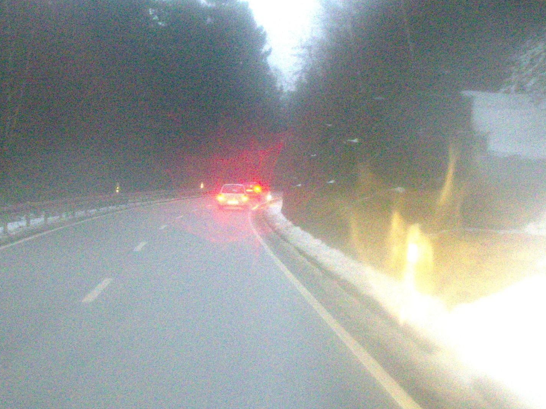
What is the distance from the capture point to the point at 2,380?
9911 millimetres

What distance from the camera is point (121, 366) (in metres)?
10.9

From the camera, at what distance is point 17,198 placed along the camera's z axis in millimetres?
50485

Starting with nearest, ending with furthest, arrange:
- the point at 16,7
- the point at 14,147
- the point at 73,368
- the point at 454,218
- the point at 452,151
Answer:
the point at 73,368 < the point at 454,218 < the point at 452,151 < the point at 14,147 < the point at 16,7

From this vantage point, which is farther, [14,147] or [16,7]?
[16,7]

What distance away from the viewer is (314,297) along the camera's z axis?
1808 centimetres

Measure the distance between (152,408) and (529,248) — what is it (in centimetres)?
611

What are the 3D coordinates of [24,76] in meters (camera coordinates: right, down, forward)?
(-10.60, -5.46, 55.72)

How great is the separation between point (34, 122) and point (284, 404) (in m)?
52.1

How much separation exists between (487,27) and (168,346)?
32.2 m

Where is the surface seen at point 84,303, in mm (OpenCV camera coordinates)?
(-2349, 1232, 16248)

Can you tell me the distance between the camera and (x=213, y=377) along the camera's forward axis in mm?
10434

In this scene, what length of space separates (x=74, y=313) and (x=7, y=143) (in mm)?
37128

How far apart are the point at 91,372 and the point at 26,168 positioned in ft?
145

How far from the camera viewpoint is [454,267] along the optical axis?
1466cm

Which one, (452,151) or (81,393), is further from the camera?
(452,151)

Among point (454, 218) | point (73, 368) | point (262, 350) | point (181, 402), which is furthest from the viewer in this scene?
point (454, 218)

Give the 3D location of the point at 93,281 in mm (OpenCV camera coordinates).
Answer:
(-2738, 1160, 19892)

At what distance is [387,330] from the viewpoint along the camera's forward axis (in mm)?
14346

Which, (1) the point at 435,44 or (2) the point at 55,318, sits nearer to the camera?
(2) the point at 55,318

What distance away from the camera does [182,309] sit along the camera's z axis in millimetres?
15921

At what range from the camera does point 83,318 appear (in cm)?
1477

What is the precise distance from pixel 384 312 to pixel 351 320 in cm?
58
